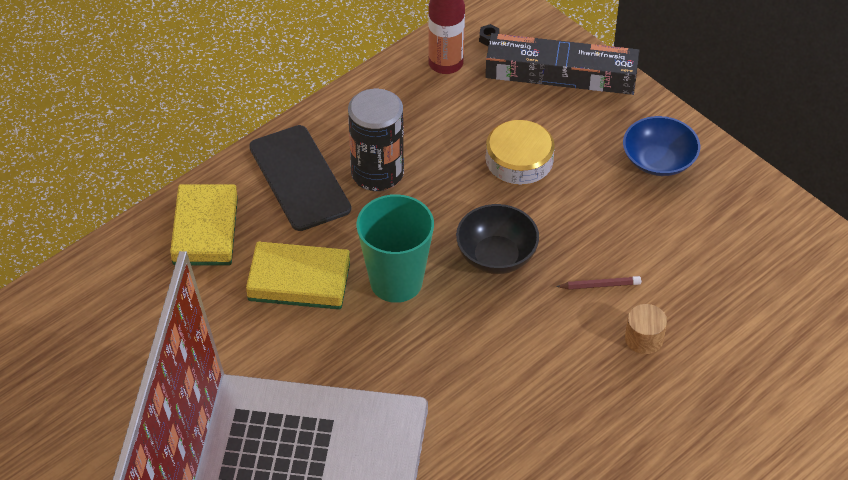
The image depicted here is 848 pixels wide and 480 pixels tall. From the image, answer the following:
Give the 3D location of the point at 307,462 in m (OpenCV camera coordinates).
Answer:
(-0.127, 0.242, 1.931)

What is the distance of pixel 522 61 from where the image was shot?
7.508ft

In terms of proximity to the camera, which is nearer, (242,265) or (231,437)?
(231,437)

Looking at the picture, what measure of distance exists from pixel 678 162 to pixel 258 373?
0.600m

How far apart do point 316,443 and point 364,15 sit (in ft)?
6.123

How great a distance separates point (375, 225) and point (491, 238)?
158 millimetres

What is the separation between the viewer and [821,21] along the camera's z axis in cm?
240.9

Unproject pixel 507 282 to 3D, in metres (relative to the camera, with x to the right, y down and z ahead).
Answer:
(0.099, 0.051, 2.106)

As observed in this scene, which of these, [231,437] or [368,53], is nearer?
[231,437]

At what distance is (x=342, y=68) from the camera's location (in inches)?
141.05

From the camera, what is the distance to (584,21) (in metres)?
3.670

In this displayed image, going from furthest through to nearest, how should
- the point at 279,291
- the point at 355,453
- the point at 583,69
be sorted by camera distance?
1. the point at 583,69
2. the point at 279,291
3. the point at 355,453

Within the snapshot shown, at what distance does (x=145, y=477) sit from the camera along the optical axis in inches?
68.50

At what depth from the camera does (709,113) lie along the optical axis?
2.715 meters

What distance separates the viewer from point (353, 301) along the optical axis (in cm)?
208.8

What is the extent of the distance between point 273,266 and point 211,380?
0.190m

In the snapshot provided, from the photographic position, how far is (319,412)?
197.4 cm

